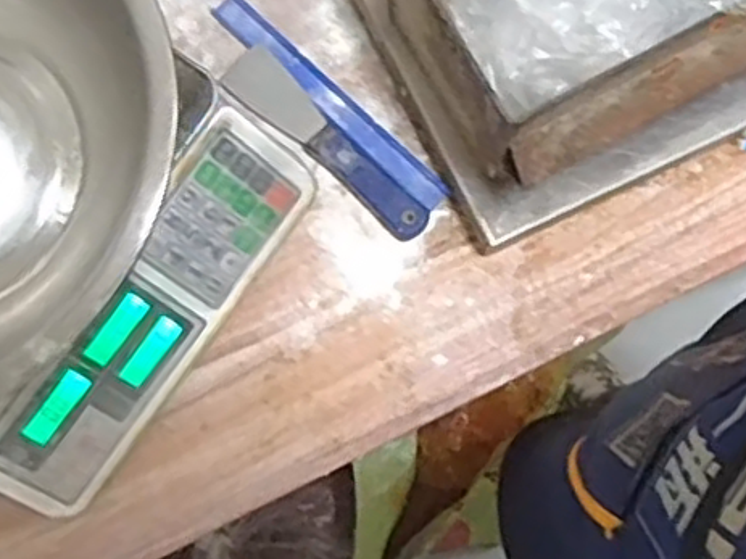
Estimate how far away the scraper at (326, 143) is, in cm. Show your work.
Edges: (236, 57), (416, 237)
Physical span ≈ 21.3 cm
Span in pixels = √((416 − 236)² + (237 − 57)²) = 255 px
Focal length ≈ 930 px
Depth = focal length × physical span ÷ span in pixels = 930 × 21.3 ÷ 255 = 77.7 cm
